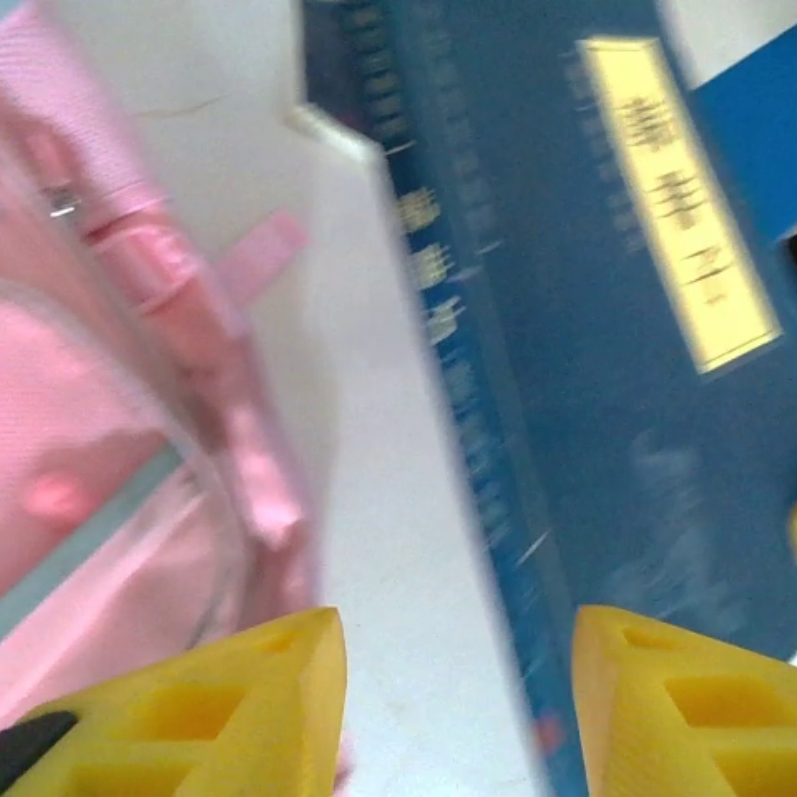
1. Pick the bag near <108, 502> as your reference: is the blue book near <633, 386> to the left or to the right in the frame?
Right
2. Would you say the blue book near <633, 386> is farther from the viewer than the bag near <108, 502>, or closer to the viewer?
Closer
